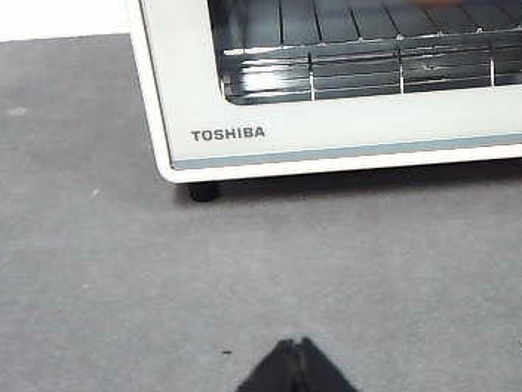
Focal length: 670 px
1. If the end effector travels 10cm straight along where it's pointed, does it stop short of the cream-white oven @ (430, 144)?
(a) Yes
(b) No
(a)
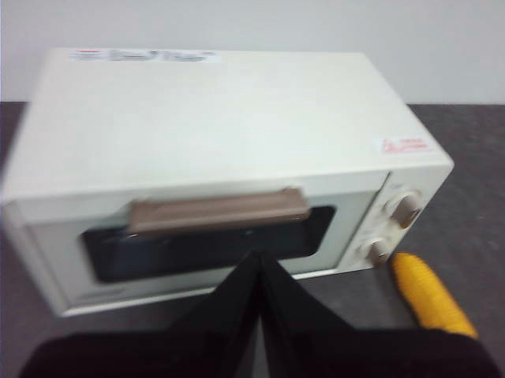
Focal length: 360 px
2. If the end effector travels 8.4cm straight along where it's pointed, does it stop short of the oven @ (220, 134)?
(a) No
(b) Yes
(b)
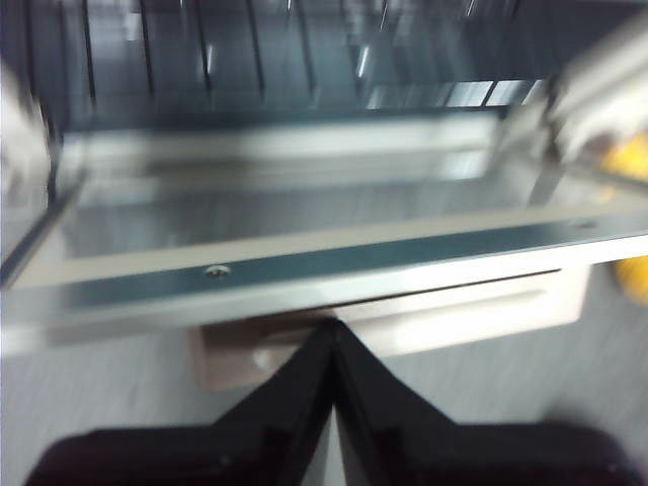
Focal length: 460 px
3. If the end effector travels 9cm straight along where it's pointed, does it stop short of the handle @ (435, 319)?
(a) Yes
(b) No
(b)
